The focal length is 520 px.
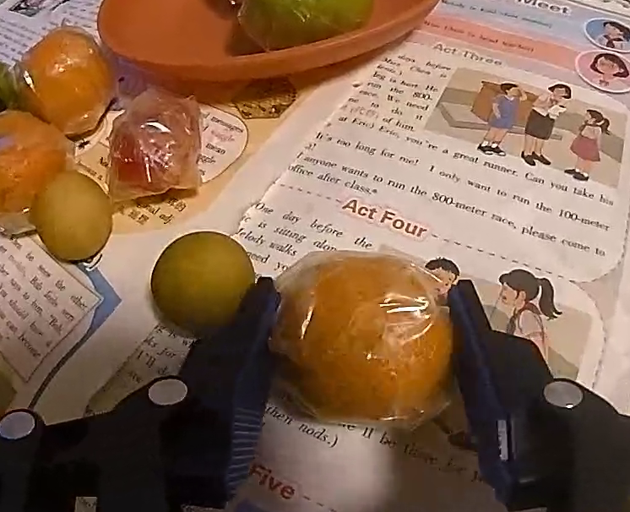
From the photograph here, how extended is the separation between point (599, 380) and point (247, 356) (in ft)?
0.281

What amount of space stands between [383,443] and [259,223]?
7.4 centimetres

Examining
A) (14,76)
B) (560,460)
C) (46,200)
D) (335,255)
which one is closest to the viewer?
(560,460)

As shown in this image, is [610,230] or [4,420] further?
[610,230]

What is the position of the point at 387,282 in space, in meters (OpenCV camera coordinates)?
(0.015, 0.006, 0.107)

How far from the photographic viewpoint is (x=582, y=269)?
131 mm

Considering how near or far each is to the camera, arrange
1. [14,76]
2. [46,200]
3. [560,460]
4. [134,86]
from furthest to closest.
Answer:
[134,86] > [14,76] > [46,200] > [560,460]

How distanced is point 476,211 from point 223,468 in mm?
105

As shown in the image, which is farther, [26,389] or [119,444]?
[26,389]

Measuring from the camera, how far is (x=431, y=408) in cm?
10.6

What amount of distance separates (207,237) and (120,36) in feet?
0.397

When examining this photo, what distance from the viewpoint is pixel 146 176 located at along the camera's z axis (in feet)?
0.495

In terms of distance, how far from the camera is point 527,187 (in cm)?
14.9

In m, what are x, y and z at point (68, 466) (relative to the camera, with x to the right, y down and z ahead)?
(-0.041, 0.036, 0.074)

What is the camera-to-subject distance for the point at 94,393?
13.1 centimetres

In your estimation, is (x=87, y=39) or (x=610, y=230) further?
(x=87, y=39)

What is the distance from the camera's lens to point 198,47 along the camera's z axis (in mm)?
207

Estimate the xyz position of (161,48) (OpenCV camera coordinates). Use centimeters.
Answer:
(-6.8, -8.7, 20.5)

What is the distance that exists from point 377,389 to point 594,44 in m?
0.174

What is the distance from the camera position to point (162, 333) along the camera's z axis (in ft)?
0.456

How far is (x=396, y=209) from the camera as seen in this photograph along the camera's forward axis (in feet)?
0.494

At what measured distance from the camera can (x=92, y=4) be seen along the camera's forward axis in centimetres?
25.0
